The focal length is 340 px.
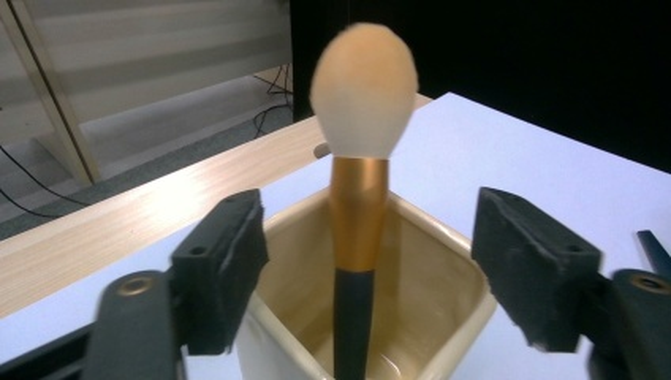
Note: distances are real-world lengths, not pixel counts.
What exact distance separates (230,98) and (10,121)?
92.6 centimetres

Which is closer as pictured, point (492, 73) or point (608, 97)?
point (608, 97)

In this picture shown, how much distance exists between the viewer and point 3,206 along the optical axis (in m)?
1.117

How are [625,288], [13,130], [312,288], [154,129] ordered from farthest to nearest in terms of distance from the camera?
[154,129]
[13,130]
[312,288]
[625,288]

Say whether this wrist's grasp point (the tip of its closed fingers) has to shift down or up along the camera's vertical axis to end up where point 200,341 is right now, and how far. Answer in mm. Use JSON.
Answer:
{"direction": "down", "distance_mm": 23}

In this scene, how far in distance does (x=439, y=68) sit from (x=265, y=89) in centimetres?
118.9

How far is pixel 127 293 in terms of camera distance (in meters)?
0.061

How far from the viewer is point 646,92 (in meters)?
0.670

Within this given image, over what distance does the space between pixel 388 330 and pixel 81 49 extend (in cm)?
130.7

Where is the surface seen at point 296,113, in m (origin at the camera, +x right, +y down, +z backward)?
(-0.165, -0.322, -1.440)

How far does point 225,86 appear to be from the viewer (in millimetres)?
1768

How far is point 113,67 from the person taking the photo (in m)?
1.156

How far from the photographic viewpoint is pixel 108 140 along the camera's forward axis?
1359 millimetres

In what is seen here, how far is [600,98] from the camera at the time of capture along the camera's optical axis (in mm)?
727

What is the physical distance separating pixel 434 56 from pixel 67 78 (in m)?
1.143

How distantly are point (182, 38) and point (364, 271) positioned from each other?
1429 mm

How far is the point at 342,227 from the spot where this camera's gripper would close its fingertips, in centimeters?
2.7

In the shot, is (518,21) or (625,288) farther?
(518,21)

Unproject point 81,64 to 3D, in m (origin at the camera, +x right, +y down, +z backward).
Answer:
(-0.809, -0.401, -1.082)

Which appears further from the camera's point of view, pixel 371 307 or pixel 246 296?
pixel 371 307

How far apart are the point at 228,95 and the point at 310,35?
723mm

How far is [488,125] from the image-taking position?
46.3cm

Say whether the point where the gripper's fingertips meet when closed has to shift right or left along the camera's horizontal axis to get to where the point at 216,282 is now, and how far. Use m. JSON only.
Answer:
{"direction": "left", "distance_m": 0.033}

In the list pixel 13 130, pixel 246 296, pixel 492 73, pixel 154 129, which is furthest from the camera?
pixel 154 129

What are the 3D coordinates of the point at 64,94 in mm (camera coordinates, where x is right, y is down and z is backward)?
(-862, -304, -1079)

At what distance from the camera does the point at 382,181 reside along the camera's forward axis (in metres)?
0.135

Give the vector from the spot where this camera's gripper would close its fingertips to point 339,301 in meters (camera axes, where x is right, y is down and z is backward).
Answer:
(-0.008, 0.038, -0.025)
